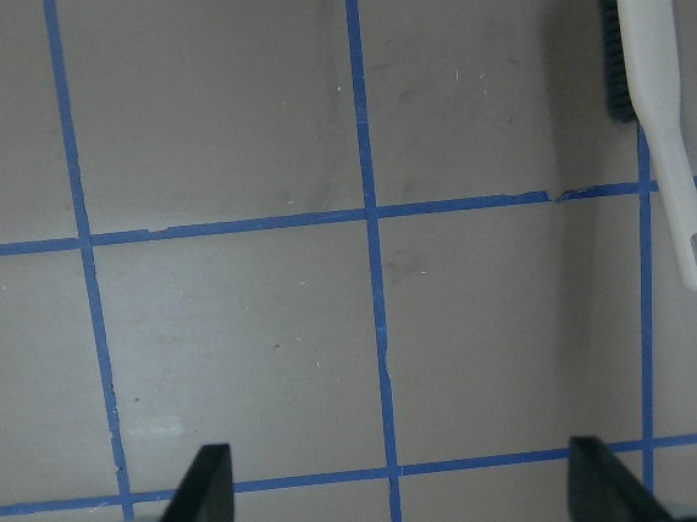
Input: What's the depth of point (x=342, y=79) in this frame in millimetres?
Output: The estimated depth of point (x=342, y=79) from the camera is 466 mm.
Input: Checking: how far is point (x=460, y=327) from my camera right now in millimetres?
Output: Point (x=460, y=327) appears at a camera distance of 502 mm.
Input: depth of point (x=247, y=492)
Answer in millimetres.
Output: Point (x=247, y=492) is at a depth of 522 mm.
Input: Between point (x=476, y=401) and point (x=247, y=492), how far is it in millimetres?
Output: The vector from point (x=247, y=492) to point (x=476, y=401) has a length of 225 mm.
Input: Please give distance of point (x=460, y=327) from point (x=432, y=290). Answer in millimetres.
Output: Point (x=460, y=327) and point (x=432, y=290) sit about 42 mm from each other.
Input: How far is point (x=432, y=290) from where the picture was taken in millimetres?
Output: The distance between the lens and point (x=432, y=290) is 496 mm.
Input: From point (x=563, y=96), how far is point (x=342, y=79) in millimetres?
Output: The direct distance between point (x=563, y=96) and point (x=342, y=79) works out to 186 mm.
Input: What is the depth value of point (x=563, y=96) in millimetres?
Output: Seen from the camera, point (x=563, y=96) lies at a depth of 472 mm.
